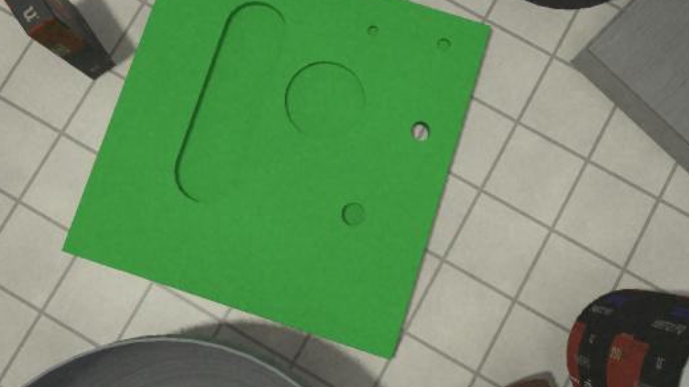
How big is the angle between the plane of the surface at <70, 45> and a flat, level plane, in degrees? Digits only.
90

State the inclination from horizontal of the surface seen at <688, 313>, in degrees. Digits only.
90

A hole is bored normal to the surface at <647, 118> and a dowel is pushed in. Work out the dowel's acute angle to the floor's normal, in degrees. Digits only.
90

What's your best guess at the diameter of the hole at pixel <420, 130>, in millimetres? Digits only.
10

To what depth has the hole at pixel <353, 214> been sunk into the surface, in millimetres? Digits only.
6

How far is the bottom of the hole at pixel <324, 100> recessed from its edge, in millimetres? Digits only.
4

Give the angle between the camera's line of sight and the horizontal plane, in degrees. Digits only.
86

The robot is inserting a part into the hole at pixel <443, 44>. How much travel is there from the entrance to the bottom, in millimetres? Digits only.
3

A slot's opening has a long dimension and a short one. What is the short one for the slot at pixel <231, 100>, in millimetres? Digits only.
32

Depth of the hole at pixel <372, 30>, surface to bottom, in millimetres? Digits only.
3

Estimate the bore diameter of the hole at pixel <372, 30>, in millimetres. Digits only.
6

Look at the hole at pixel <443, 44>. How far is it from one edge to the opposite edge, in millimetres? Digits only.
7

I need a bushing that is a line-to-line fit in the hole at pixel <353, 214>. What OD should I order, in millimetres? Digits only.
12

